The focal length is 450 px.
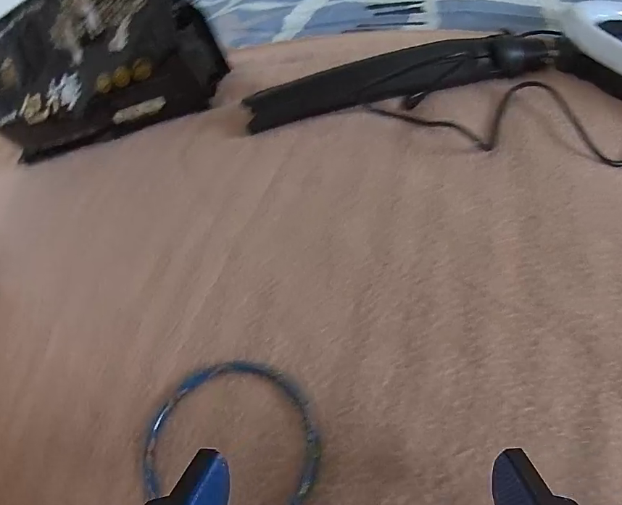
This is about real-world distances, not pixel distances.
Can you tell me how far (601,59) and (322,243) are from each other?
0.229 metres

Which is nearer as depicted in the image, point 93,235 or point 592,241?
point 592,241

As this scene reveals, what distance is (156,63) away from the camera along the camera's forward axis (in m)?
0.303

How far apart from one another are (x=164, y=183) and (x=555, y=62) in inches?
10.97

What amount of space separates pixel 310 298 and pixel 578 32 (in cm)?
27.6

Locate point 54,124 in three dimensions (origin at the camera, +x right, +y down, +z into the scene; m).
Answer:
(-0.234, -0.126, 0.349)

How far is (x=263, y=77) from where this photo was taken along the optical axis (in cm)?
34.0

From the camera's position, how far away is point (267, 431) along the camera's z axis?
0.488 ft

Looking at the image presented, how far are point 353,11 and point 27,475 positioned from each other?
51.2cm

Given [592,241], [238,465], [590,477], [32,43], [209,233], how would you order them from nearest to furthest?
[590,477] → [238,465] → [592,241] → [209,233] → [32,43]

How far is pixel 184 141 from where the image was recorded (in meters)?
0.307

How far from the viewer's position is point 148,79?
313 millimetres

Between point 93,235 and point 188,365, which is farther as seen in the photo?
point 93,235

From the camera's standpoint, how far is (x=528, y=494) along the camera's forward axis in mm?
79

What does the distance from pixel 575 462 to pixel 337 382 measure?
0.289ft

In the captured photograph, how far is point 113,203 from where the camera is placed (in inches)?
11.08

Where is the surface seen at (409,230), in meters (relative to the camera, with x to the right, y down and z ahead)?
(0.043, -0.010, 0.195)

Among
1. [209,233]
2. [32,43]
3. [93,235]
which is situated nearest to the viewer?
[209,233]

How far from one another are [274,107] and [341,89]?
0.044 meters

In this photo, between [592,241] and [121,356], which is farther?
[121,356]

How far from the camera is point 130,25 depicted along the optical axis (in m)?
0.289

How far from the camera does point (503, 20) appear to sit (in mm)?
373

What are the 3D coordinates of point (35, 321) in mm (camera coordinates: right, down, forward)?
(-166, 32, 229)
